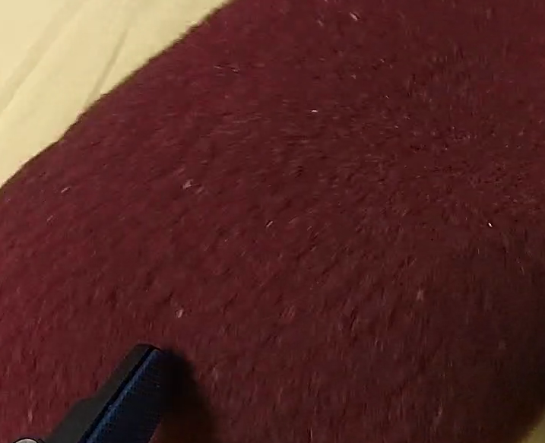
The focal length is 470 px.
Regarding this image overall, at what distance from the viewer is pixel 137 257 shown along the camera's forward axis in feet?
0.440

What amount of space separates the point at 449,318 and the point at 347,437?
37mm

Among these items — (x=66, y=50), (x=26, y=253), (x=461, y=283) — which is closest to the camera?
(x=461, y=283)

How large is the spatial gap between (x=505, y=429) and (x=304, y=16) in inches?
5.26

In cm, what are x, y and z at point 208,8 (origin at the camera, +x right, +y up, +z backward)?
(-2.7, 8.1, -16.7)

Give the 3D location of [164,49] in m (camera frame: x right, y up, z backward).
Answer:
(-0.043, 0.064, -0.167)

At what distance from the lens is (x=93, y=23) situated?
0.191 metres

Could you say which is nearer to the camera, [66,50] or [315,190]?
[315,190]

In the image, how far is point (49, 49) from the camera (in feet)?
0.648

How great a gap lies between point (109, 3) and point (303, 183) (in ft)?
0.468

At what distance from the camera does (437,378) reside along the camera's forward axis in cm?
9.8

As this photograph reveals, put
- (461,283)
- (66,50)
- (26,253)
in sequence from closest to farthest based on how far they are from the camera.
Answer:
(461,283)
(26,253)
(66,50)

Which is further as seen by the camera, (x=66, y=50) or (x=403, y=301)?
(x=66, y=50)

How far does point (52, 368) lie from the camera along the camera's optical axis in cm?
13.4

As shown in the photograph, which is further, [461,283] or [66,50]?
[66,50]

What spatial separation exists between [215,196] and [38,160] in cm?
8.6

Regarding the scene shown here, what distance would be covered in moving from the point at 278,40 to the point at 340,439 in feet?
0.383

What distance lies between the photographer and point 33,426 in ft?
0.430

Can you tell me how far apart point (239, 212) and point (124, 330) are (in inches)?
1.88

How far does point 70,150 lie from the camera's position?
0.161 metres

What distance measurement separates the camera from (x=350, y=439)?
0.329 ft

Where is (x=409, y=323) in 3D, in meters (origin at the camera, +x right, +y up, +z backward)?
(0.031, -0.024, -0.103)

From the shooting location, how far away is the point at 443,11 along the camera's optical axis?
0.418 ft
